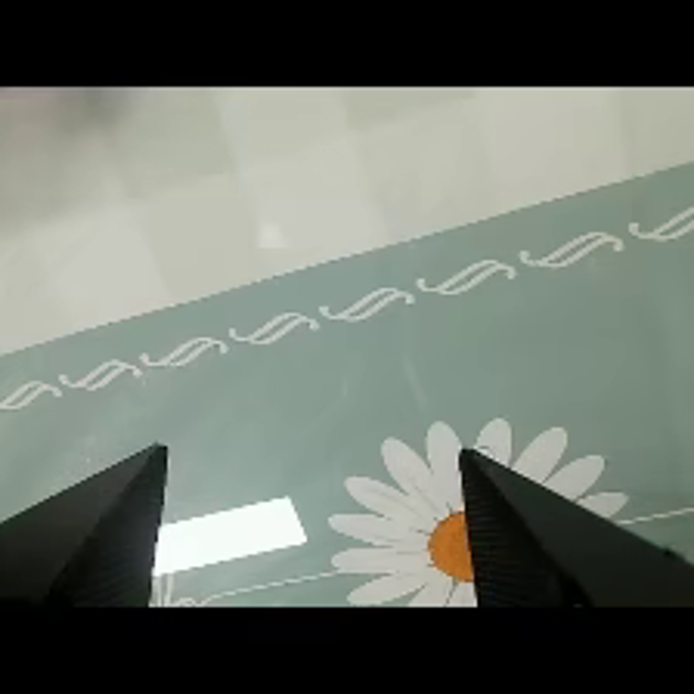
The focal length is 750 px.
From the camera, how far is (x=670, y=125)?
227mm

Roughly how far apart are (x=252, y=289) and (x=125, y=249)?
0.154 feet

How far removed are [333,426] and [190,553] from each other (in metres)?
0.091

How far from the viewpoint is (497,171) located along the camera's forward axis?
0.780ft

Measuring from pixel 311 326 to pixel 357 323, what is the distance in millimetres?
17

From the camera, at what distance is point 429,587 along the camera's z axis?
12.30 inches

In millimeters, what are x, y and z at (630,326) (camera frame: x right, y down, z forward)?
(105, -11, 255)

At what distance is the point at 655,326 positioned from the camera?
0.254 m

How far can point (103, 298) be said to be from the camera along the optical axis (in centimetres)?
27.2

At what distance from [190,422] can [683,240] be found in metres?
0.187

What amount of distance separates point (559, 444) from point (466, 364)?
0.048 m

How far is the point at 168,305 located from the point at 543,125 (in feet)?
0.462

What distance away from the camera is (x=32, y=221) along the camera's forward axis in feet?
0.859

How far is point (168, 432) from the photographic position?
294mm

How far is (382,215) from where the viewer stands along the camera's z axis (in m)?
0.248

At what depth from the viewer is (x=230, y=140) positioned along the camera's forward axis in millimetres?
243

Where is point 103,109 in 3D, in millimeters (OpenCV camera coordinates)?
(-72, -81, 242)

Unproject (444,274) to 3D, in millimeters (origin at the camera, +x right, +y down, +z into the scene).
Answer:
(41, -29, 254)
